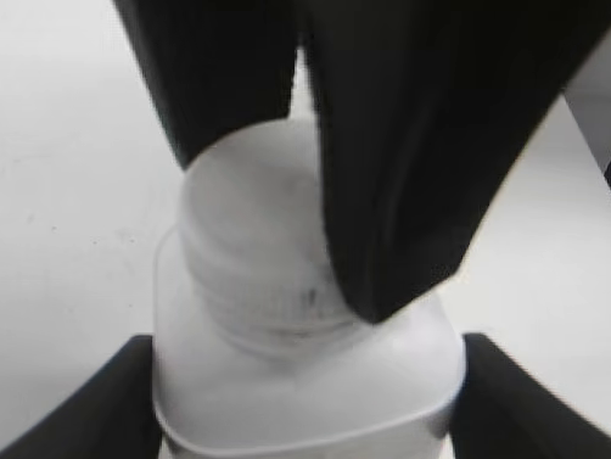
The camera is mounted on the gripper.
**Find how much deeper point (455, 311) is than the bottle @ (297, 451) in this image. Roughly is fine. Tell me briefly.**
0.09 meters farther.

**Which one is more distant from the lens: point (493, 437) or point (610, 386)? Tell me briefly.**
Point (610, 386), I'd say.

**what depth is point (50, 91) at
Roughly is fine. Tell me briefly.**
Looks like 0.27 meters.

**How far away does point (581, 208) sit from the point where this was shot? Roughly is fine. Tell me briefly.**
Around 0.23 meters.

**Estimate depth: point (526, 279). Roughly is fine. Answer in a sentence.**
That's 0.20 meters.

**Find the depth of point (597, 391). Roughly is fine. Answer in a sentence.**
It's about 0.18 meters away.

**how far between the bottle @ (297, 451) and point (610, 386)
Roughly is fine. Answer in a sentence.**
They're about 0.12 meters apart.

**Estimate the true distance between point (581, 208) and point (493, 437). Roughly is fine. Answer in a sentence.**
I'd say 0.15 meters.

